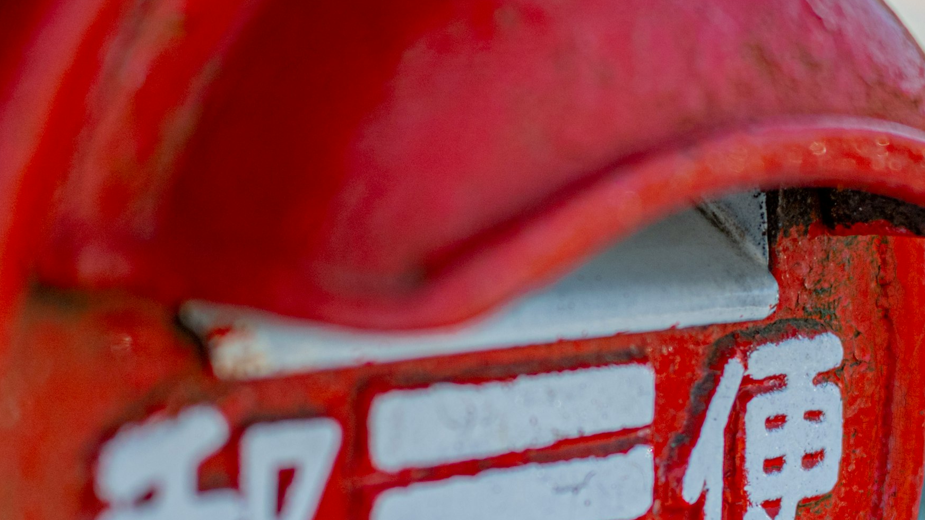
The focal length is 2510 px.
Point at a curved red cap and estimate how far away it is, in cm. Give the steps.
Pixel: (517, 93)
Edge pixels: (76, 166), (908, 36)
Apparent size = √((908 − 76)² + (166 − 36)²) = 842 px
Physical size ≈ 16.3 cm
Distance = focal length × physical size / apparent size = 2510 × 16.3 / 842 = 48.6 cm
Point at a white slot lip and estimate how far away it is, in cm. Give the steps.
Pixel: (555, 313)
Edge pixels: (213, 358), (767, 260)
Apparent size = √((767 − 213)² + (358 − 260)²) = 563 px
Physical size ≈ 12.7 cm
Distance = focal length × physical size / apparent size = 2510 × 12.7 / 563 = 56.6 cm
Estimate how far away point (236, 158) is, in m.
0.48
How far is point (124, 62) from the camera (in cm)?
48.3
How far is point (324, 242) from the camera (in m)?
0.46
